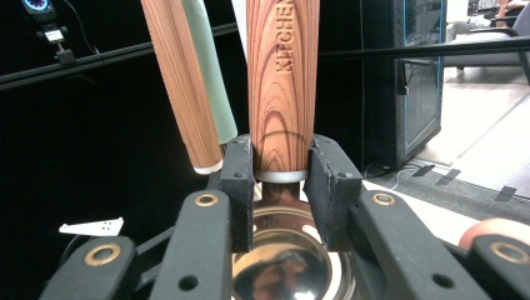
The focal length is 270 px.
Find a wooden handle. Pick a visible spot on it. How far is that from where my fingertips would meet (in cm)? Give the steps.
Where the fingertips would meet: pixel (285, 165), depth ≈ 11.2 cm
Wooden handle: pixel (281, 20), depth ≈ 8.7 cm
Forward = object depth − fingertip depth = 8.7 − 11.2 = -2.5 cm
Right of the fingertips ≈ -0.3 cm
Down from the fingertips ≈ -4.8 cm
Total distance = √(forward² + right² + down²) = √((-2.5)² + (-0.3)² + (-4.8)²) = 5.4 cm
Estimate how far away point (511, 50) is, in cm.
79.7
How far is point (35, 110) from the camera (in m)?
0.891
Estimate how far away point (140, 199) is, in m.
1.165
